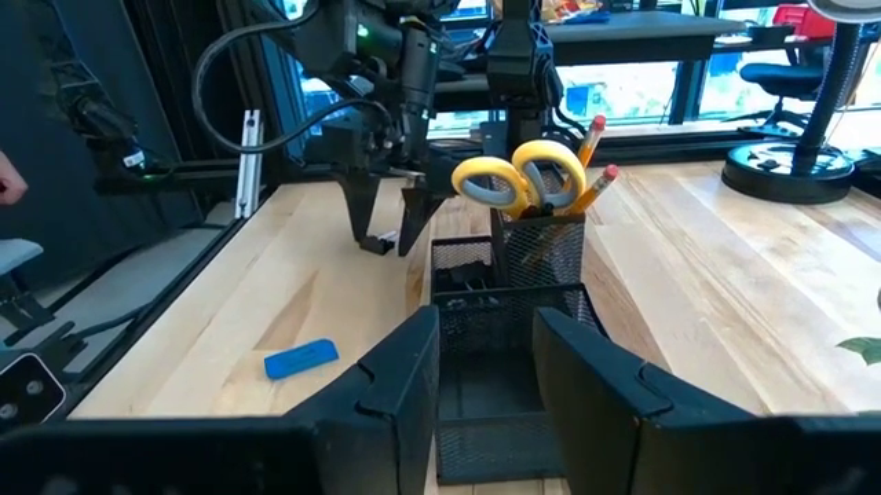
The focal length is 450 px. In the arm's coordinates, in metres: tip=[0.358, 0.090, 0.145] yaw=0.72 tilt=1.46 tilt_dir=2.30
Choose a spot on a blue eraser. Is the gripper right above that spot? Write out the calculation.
Blue eraser: pixel (299, 359)
Spot straight below the gripper: below the picture
Error right in the picture ≈ -0.130 m
Error up in the picture ≈ 0.163 m
Picture right, in the arm's axes = (cos(yaw), sin(yaw)) = (cos(0.72), sin(0.72)) = (0.752, 0.659)
Picture up, in the arm's axes = (-sin(yaw), cos(yaw)) = (-0.659, 0.752)
Move = error right × picture right + error up × picture up = -0.130 × (0.752, 0.659) + 0.163 × (-0.659, 0.752) = (-0.205, 0.037) m
New position = tip + move = (0.358, 0.090) + (-0.205, 0.037) = (0.153, 0.127) m
Length of the move = √((-0.205)² + 0.037²) = 0.208 m
Lined up (within 0.02 m)? 0.208 ≥ 0.02, so no
